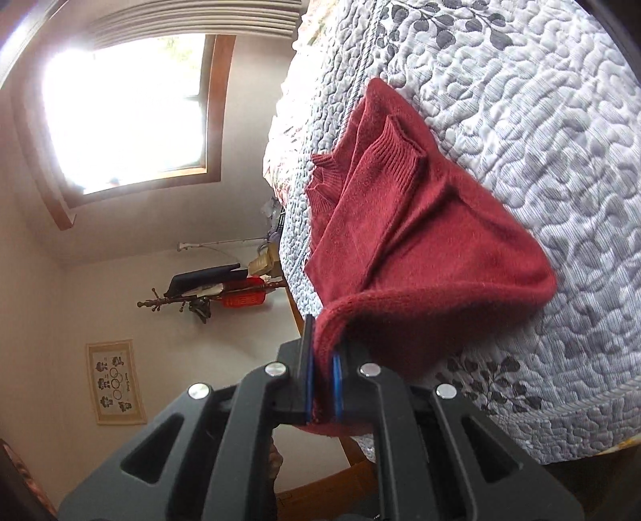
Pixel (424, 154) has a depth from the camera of 228 mm.
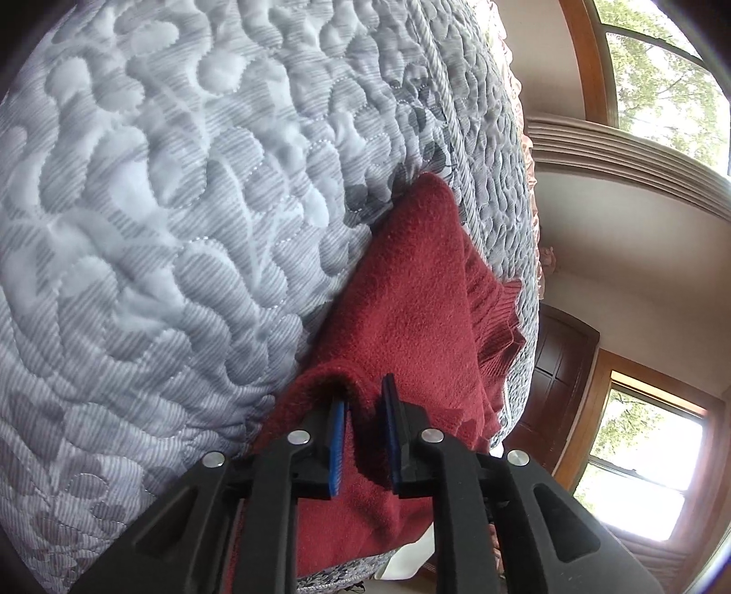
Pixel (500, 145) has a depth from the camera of 213 mm.
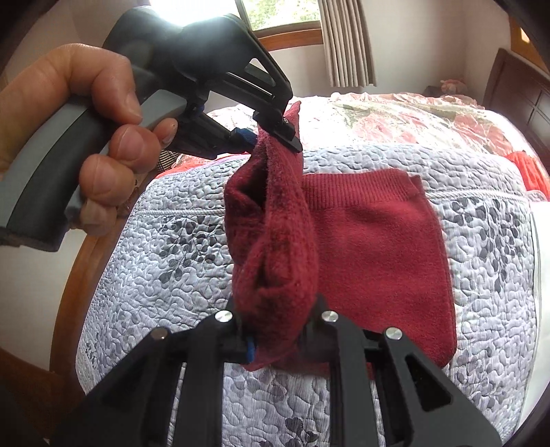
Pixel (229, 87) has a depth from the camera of 116 mm.
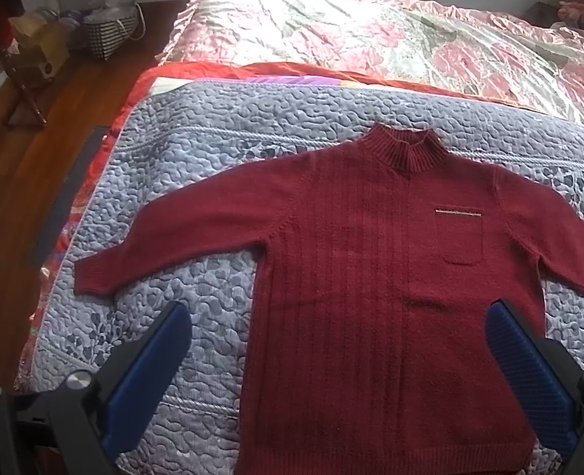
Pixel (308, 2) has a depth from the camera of 1213 mm.
